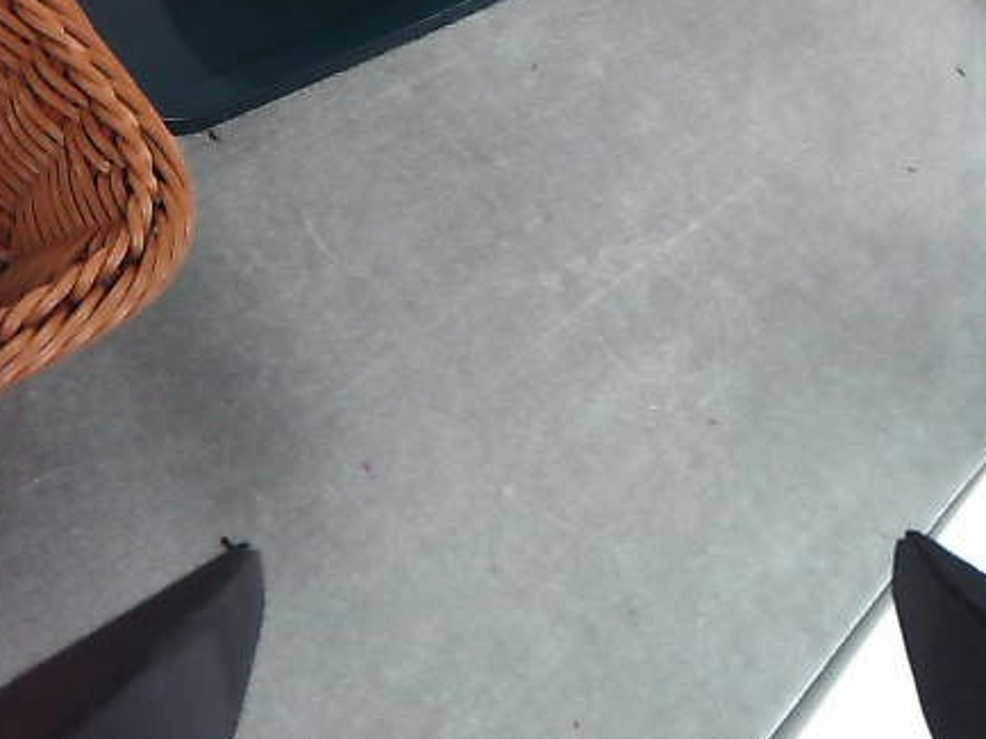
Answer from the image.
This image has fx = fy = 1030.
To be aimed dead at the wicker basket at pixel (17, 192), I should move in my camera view up.
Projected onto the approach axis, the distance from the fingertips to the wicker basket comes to fifteen centimetres.
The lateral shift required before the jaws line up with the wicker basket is fourteen centimetres to the left.
